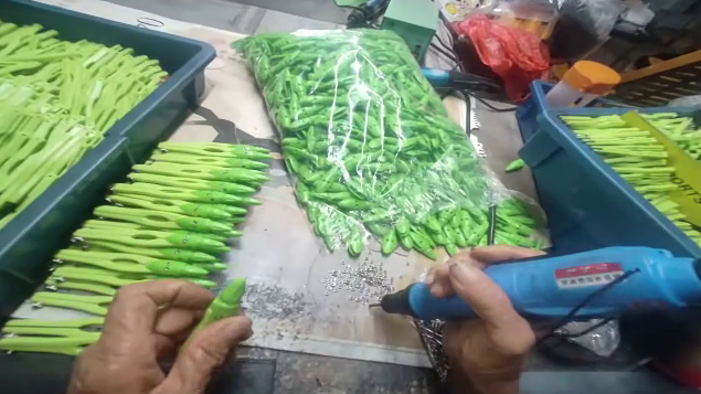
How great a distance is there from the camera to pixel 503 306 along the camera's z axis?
182 mm

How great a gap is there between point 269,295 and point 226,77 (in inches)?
15.80

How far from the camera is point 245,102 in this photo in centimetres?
47.6

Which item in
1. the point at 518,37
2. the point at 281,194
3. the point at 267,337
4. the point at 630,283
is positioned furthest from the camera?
the point at 518,37

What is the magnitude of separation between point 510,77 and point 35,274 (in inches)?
33.20

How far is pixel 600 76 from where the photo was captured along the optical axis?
481mm

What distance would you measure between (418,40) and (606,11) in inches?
18.06

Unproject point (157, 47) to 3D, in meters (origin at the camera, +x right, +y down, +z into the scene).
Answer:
(-0.236, -0.245, 0.432)

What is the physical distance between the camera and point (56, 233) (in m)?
0.279

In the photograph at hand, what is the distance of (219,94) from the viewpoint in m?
0.477

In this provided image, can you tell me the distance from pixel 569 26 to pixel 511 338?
85.4 centimetres

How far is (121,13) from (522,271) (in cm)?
71.2

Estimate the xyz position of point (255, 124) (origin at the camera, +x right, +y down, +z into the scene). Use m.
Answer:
(-0.121, -0.126, 0.453)

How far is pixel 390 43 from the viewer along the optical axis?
0.487 meters

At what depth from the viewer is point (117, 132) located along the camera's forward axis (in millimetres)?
302

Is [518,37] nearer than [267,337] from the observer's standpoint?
No

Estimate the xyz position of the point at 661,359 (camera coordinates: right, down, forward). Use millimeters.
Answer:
(317, 220, 345)

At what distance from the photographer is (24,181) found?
284 mm

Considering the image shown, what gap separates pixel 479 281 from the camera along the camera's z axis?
0.626 feet

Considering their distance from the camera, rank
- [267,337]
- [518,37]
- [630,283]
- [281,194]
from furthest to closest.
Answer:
1. [518,37]
2. [281,194]
3. [267,337]
4. [630,283]

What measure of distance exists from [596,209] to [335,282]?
0.266m

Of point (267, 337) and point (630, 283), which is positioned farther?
point (267, 337)
